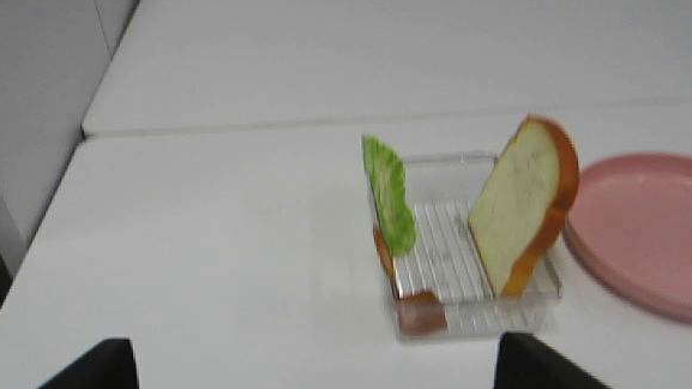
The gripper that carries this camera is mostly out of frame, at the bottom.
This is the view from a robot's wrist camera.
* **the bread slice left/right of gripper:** right
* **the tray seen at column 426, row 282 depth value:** 0.54 metres
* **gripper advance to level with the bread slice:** 0.35 metres
